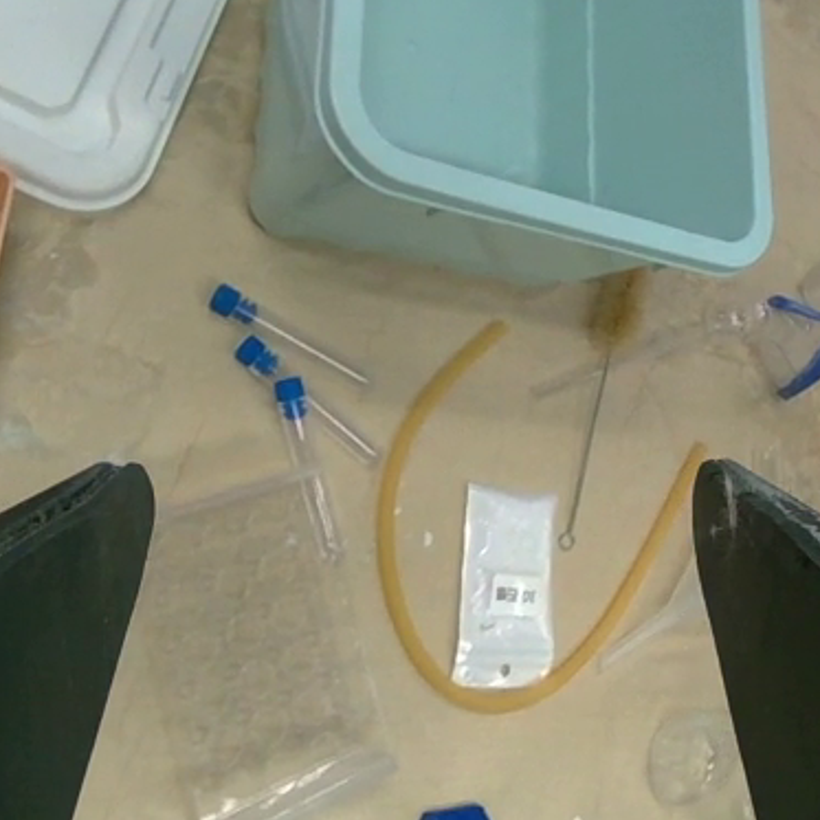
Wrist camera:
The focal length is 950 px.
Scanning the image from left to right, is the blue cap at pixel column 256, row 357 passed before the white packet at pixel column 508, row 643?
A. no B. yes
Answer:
B. yes
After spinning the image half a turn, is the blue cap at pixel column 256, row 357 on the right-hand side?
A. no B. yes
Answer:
B. yes
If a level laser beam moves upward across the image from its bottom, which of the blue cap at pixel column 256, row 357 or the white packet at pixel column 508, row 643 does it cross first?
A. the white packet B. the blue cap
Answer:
A. the white packet
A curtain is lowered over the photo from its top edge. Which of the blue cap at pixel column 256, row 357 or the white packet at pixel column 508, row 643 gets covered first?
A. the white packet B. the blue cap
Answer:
B. the blue cap
